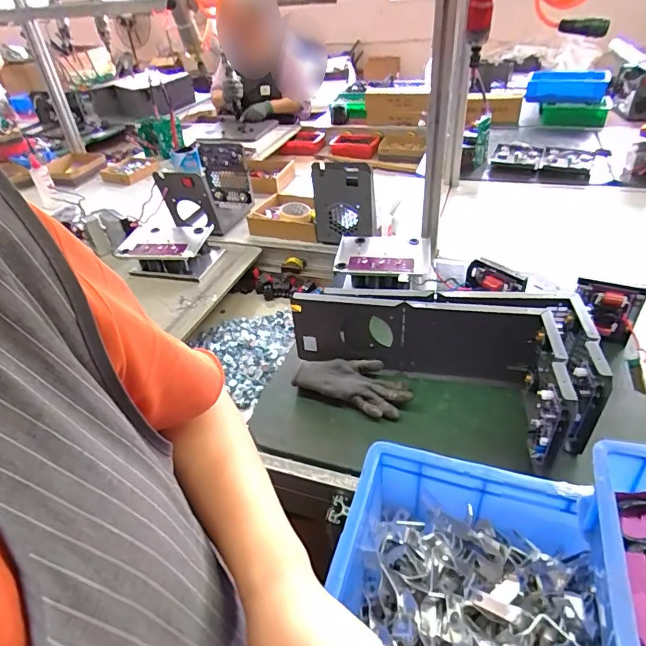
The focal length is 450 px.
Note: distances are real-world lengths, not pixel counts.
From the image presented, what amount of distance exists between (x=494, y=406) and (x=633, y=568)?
0.37m

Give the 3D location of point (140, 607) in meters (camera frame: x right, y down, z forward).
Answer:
(-0.085, 0.132, 0.210)

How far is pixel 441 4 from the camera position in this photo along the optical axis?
31.15 inches

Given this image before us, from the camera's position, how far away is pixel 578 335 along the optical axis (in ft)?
2.14

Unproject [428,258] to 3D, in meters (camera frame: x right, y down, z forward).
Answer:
(0.224, -0.137, 0.962)

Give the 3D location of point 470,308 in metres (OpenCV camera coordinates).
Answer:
(0.217, -0.021, 0.666)

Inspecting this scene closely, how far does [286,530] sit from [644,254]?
150.6cm

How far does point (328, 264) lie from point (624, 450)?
0.84 meters

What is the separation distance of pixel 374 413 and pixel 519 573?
0.30 meters

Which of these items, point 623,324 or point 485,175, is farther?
point 485,175

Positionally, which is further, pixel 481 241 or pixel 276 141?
pixel 276 141

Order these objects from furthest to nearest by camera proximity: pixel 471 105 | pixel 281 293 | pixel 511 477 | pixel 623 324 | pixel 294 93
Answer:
pixel 294 93 → pixel 471 105 → pixel 281 293 → pixel 623 324 → pixel 511 477

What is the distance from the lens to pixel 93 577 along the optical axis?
0.633 feet

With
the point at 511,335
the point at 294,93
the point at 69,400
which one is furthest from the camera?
the point at 294,93

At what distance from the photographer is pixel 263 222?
4.094ft

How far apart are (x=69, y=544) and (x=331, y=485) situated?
1.555 feet

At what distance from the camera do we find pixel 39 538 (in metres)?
0.18

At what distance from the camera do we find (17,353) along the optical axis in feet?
0.65

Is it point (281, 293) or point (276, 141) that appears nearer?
point (281, 293)

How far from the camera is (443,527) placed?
0.48 metres

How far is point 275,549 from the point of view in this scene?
28.4 cm

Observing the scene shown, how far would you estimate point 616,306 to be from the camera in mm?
744
